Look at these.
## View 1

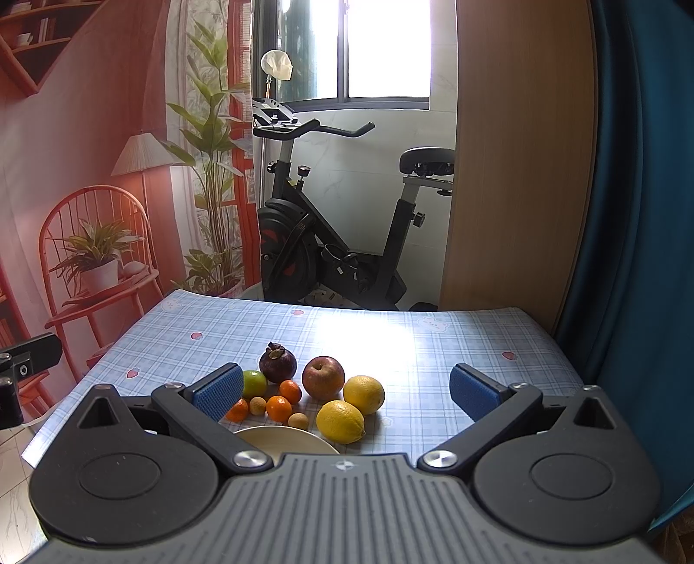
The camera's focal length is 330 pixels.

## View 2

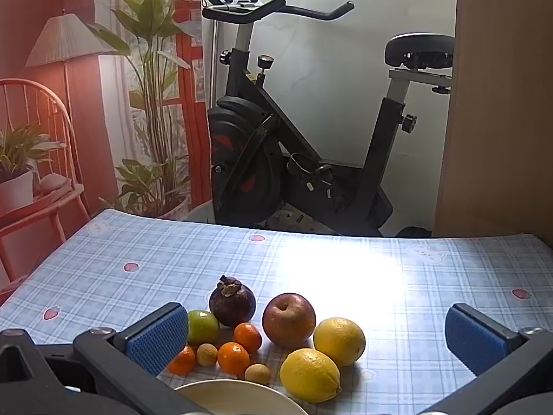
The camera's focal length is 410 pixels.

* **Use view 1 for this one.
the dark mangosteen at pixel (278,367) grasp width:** 6.0 centimeters.
